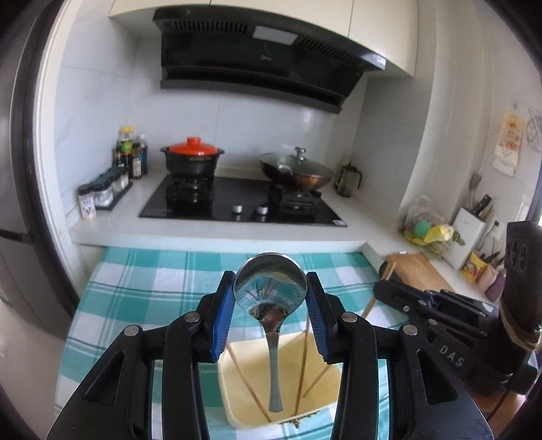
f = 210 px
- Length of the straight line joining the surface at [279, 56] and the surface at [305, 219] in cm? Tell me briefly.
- Estimated: 69.4 centimeters.
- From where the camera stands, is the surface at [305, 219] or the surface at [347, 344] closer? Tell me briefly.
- The surface at [347, 344] is nearer.
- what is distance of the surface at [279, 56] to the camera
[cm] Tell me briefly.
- 66.0 centimeters, roughly.
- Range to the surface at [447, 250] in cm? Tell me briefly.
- Depth: 68.3 centimeters.
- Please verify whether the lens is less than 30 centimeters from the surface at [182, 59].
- no
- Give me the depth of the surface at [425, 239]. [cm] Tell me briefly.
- Its depth is about 68.4 centimeters.
